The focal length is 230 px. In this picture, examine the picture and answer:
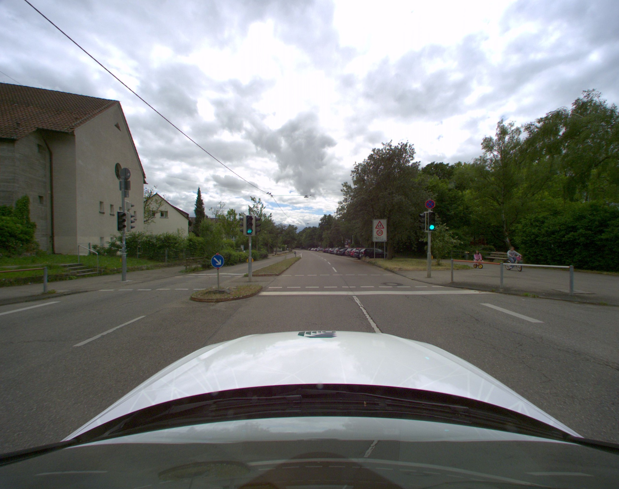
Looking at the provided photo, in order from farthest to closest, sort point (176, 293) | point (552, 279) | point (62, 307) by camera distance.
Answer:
1. point (552, 279)
2. point (176, 293)
3. point (62, 307)

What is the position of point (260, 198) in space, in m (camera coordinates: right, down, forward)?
(-7.36, -6.12, 32.14)

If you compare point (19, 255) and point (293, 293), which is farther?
point (19, 255)

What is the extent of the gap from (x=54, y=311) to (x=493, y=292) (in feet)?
41.1

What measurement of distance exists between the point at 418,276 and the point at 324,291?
5.78 metres

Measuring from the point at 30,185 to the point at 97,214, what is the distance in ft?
14.2

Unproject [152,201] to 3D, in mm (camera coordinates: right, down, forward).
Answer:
(-29624, -7506, 42664)

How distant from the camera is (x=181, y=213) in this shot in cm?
4787

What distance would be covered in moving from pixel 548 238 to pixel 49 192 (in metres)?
32.0

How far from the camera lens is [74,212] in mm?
15867

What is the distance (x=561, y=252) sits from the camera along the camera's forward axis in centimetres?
1357

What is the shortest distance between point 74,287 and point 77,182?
11.7m

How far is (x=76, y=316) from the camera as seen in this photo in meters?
5.30

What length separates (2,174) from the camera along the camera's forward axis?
42.7 ft

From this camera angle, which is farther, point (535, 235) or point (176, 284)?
point (535, 235)

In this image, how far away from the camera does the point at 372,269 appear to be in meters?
16.0

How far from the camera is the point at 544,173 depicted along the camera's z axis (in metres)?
24.3

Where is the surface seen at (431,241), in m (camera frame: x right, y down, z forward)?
(8.24, -0.08, 16.18)

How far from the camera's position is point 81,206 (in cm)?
1638

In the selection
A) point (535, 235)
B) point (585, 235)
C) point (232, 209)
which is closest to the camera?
point (585, 235)

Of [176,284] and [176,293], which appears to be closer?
[176,293]

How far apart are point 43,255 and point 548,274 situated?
26.1 m

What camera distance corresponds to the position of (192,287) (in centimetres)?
906
